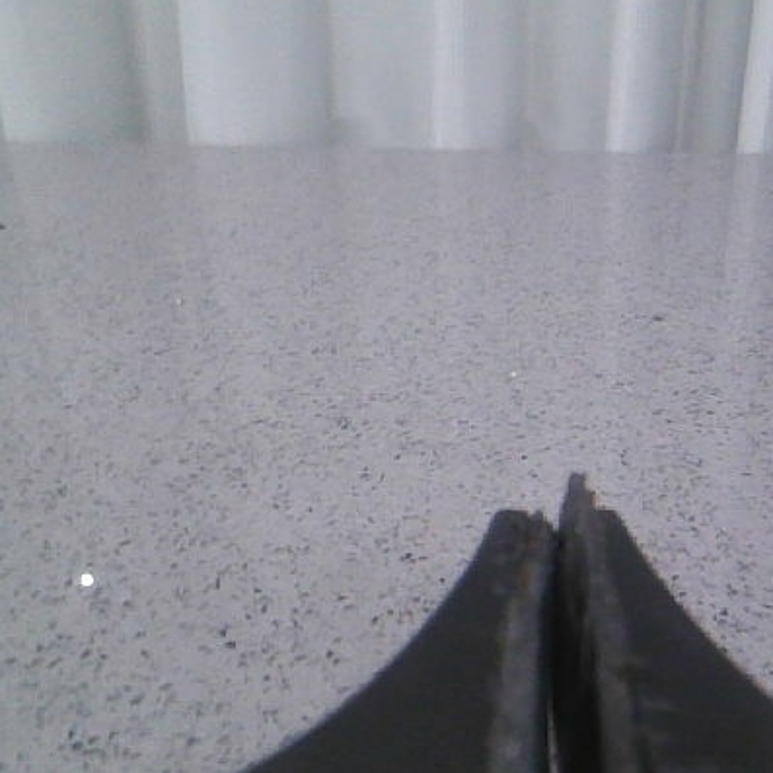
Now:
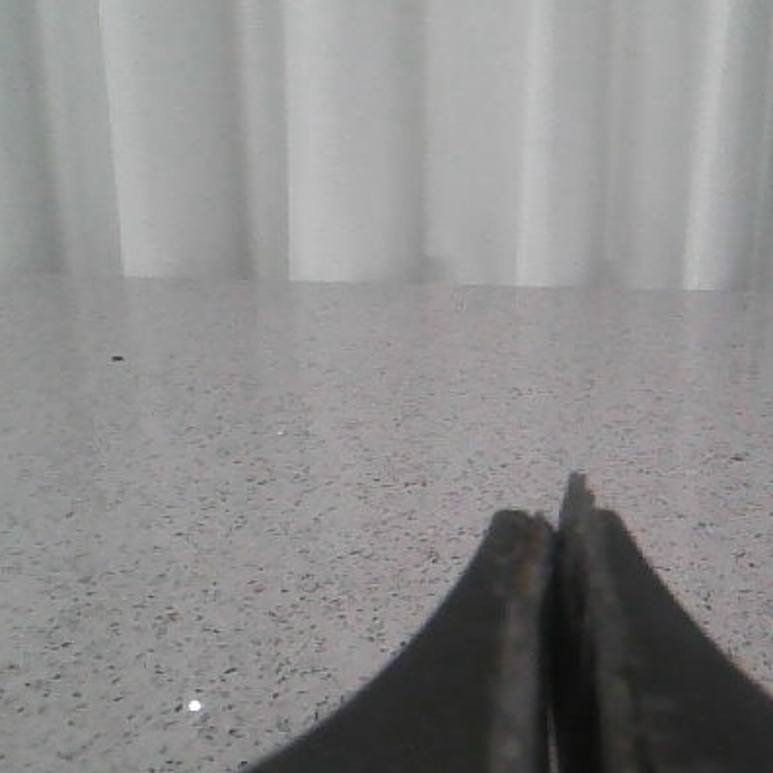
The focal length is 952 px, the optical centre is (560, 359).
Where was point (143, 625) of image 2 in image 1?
[29, 501]
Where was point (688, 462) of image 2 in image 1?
[607, 323]
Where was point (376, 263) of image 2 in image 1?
[281, 125]
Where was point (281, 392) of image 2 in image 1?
[179, 260]
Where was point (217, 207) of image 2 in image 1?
[101, 63]
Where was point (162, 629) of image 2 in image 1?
[51, 504]
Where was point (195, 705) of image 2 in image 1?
[87, 579]
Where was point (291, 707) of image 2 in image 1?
[190, 577]
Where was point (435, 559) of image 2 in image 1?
[344, 425]
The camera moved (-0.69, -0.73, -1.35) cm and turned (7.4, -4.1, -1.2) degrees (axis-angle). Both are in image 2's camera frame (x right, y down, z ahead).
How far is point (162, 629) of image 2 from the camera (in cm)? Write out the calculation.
Match in image 1: (51, 504)
Lens distortion: small
Without the rotation = (51, 504) rotated by (-7.4, 4.1, 1.2) degrees = (119, 616)
Shift in x = 119 - 162 = -43 px
Pixels from centre = 119 - 560 = -441 px
Depth = (focal length * move right - pixels from centre * move ahead) / shift = (952 * (-0.69) - (-441) * (-1.35)) / (-43) = (-656.88 - 595.35) / (-43) = -1252.23 / (-43) = 29.1 cm
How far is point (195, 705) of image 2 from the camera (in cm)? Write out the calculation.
Match in image 1: (87, 579)
Lens distortion: small
Without the rotation = (87, 579) rotated by (-7.4, 4.1, 1.2) degrees = (147, 694)
Shift in x = 147 - 195 = -48 px
Pixels from centre = 147 - 560 = -413 px
Depth = (focal length * move right - pixels from centre * move ahead) / shift = (952 * (-0.69) - (-413) * (-1.35)) / (-48) = (-656.88 - 557.55) / (-48) = -1214.43 / (-48) = 25.3 cm
